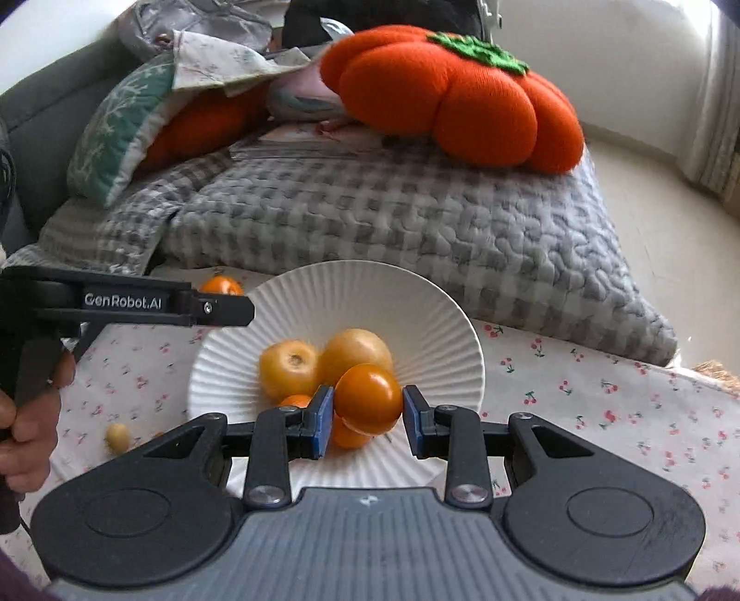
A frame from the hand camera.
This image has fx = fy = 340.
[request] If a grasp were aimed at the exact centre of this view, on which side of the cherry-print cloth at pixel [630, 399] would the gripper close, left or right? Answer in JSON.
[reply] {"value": "left"}
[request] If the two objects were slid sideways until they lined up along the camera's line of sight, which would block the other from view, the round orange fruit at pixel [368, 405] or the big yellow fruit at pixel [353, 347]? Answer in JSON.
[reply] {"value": "the round orange fruit"}
